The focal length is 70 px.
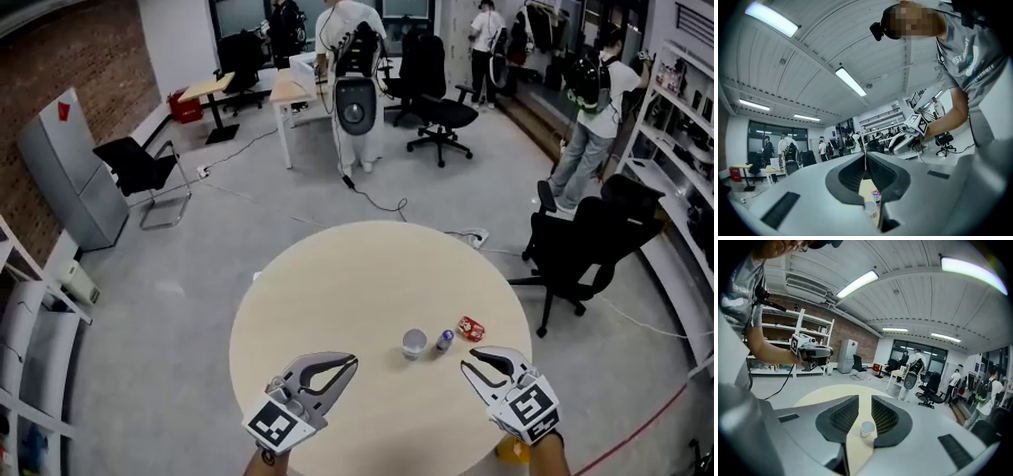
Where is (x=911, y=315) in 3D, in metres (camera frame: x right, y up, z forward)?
(1.734, 1.595, 1.978)

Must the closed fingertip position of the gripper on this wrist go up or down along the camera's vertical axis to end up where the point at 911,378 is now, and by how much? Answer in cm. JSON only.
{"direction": "down", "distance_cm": 41.2}

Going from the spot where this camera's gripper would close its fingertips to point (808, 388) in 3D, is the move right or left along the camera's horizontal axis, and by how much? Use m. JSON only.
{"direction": "left", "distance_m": 1.391}

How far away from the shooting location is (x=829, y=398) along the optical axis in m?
0.52

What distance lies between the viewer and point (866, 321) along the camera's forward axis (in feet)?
11.84

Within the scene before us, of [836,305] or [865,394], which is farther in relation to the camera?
[836,305]

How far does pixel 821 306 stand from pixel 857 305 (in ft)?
4.48

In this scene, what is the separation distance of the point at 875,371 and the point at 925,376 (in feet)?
10.12

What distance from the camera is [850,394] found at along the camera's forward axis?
0.67 metres

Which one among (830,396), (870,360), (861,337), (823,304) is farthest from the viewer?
(870,360)

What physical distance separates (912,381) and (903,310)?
2.25m

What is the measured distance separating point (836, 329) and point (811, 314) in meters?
1.16

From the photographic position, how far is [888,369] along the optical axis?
427.0 cm

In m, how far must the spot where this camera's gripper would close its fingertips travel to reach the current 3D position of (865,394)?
0.70

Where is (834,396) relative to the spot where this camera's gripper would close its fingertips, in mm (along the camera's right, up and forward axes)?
(-258, -283, 464)

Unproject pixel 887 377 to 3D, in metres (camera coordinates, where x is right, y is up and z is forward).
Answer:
(1.374, -1.027, 3.967)

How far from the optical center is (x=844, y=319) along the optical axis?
288.4cm

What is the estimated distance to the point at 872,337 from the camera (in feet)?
15.10

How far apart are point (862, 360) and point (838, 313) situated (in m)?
2.96

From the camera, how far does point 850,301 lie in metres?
2.14

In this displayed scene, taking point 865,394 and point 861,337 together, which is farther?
point 861,337

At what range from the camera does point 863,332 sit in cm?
391.6

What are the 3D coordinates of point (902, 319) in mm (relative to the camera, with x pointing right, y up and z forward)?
(1579, 1667, 2428)

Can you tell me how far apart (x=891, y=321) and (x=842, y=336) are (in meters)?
2.33

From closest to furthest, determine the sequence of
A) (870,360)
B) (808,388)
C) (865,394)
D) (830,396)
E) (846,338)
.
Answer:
1. (830,396)
2. (865,394)
3. (808,388)
4. (846,338)
5. (870,360)

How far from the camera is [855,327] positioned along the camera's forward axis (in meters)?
3.42

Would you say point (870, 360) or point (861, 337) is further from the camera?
point (870, 360)
